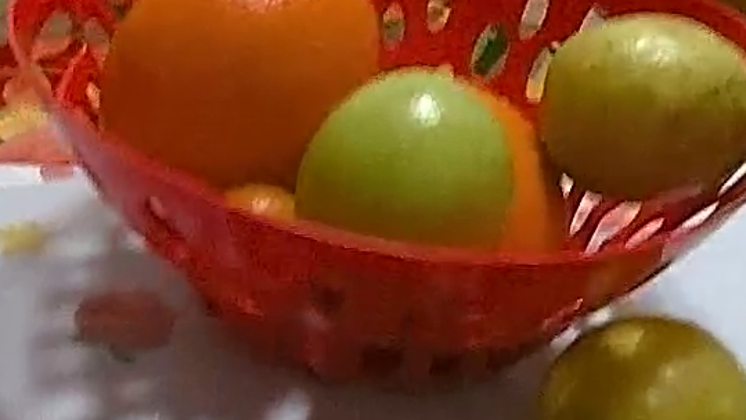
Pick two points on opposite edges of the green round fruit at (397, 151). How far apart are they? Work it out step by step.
Physical size ~ 4.7 cm
Edges: (322, 126), (514, 191)
Size in the image = sqrt((514 - 322)**2 + (191 - 126)**2) = 203 px
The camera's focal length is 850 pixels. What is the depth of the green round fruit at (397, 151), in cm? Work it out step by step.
Depth = focal length * physical size / size in the image = 850 * 4.7 / 203 = 19.7 cm
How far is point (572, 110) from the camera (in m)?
0.233
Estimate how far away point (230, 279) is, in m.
0.201
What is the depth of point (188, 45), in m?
0.224
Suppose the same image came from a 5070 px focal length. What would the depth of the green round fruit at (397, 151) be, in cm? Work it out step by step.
Depth = focal length * physical size / size in the image = 5070 * 4.7 / 203 = 117.4 cm
